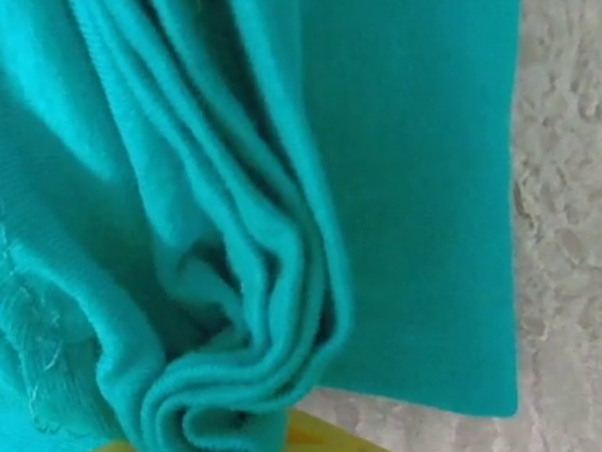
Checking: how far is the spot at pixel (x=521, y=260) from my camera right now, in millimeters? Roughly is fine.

About 124 mm from the camera.

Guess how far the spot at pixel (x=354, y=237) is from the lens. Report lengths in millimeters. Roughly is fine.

Somewhere near 121 mm.

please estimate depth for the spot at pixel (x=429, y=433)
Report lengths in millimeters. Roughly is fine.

That's 141 mm.

